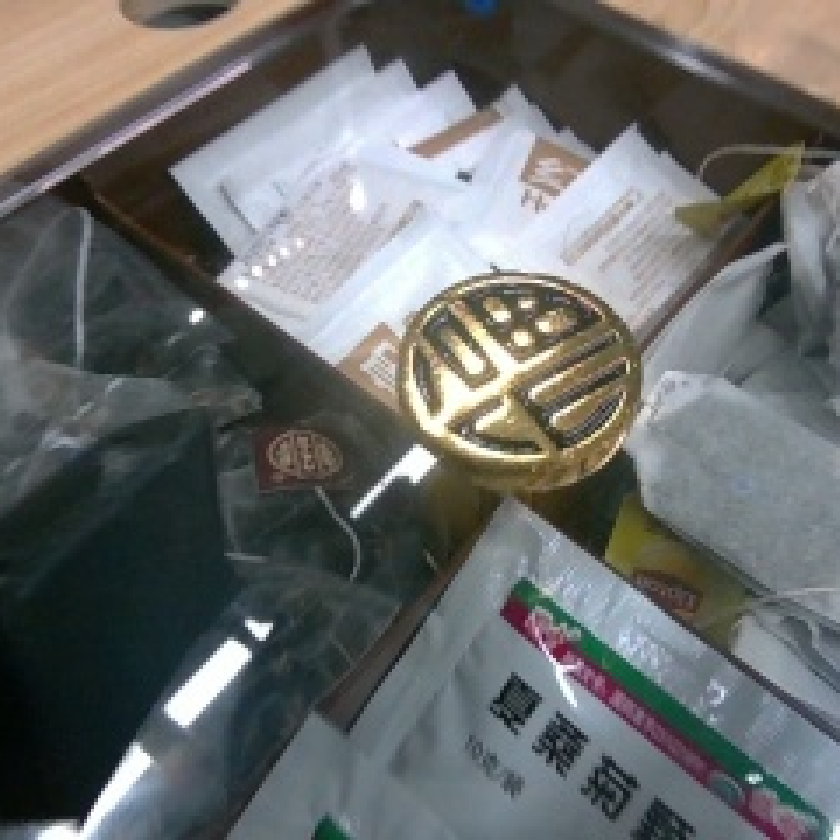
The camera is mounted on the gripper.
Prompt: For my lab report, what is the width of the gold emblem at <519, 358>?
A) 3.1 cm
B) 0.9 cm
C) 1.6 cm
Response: A

